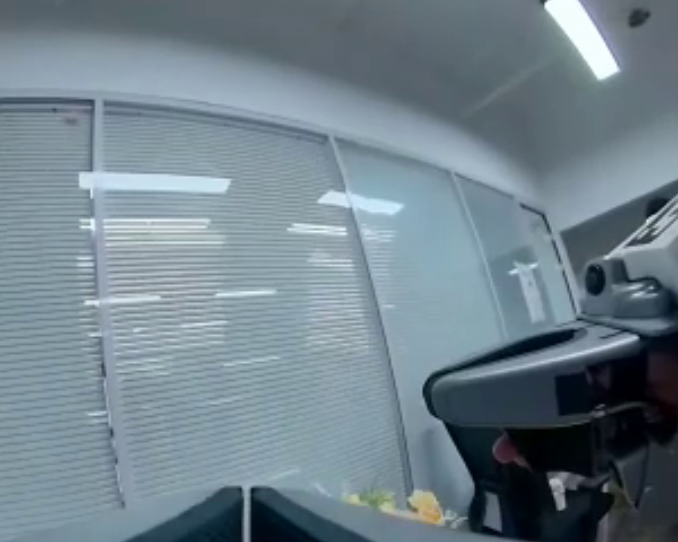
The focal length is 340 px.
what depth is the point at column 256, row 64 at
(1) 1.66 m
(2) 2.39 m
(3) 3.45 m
(1)
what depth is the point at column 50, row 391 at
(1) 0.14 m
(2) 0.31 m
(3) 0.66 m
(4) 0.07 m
(3)
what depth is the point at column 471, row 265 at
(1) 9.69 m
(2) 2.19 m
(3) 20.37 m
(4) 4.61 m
(2)
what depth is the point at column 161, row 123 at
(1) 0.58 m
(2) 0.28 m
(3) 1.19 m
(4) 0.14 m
(3)
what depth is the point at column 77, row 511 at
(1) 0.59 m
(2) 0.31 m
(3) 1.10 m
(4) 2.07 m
(1)
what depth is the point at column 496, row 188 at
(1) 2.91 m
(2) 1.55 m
(1)
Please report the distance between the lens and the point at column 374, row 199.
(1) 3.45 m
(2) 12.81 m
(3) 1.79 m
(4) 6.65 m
(3)
